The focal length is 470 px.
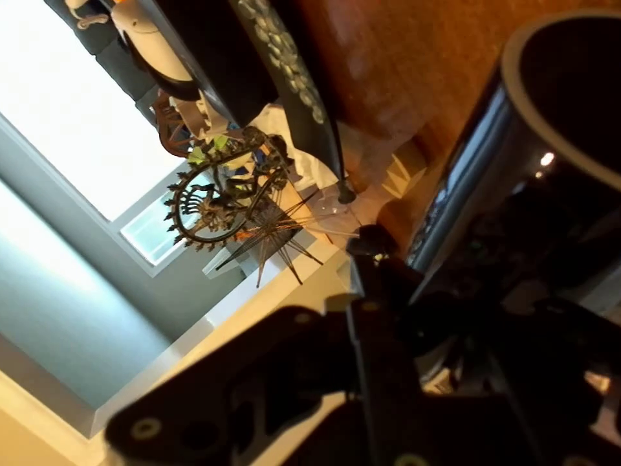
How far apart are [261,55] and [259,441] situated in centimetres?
48.7

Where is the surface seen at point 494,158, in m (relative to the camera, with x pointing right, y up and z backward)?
(0.044, 0.018, -0.116)

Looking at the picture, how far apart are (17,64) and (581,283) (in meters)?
5.060

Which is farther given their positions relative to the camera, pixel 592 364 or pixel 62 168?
pixel 62 168

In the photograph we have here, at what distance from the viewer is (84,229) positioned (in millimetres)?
4355

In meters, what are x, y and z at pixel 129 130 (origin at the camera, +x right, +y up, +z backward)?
(-1.759, 0.995, -4.536)

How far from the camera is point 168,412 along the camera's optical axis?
3.40 inches

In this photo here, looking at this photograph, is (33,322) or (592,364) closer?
(592,364)

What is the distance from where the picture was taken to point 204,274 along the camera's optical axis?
4.760m

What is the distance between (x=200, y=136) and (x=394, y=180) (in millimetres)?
396

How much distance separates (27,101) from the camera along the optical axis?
419.8cm

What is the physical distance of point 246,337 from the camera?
4.34 inches

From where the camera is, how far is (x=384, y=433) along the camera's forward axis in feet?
0.243

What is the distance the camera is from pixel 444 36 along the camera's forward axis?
0.844 ft

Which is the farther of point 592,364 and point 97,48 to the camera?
point 97,48

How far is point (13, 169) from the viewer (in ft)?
13.440

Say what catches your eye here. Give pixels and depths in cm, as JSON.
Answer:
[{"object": "mug", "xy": [510, 195], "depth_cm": 11.4}]

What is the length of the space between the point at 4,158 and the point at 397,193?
15.152 feet
